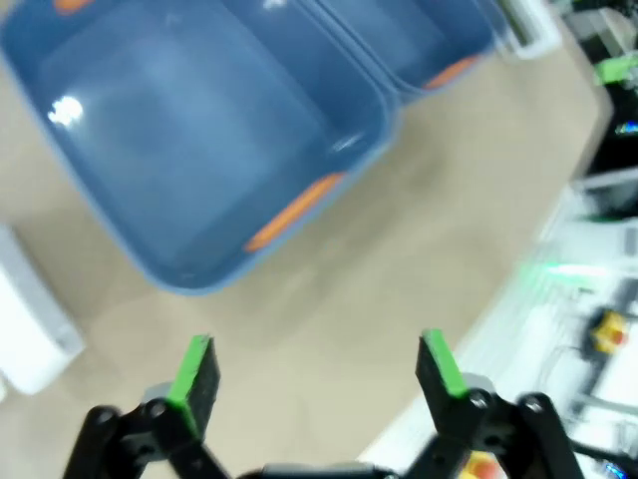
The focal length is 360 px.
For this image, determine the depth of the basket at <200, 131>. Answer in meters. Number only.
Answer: 0.292
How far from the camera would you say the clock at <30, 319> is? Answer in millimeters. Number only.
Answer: 179
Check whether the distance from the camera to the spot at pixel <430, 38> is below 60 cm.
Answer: yes
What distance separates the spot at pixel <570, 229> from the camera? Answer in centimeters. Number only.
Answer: 63.9
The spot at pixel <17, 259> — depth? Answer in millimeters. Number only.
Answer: 202
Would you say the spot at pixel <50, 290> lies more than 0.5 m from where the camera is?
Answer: no
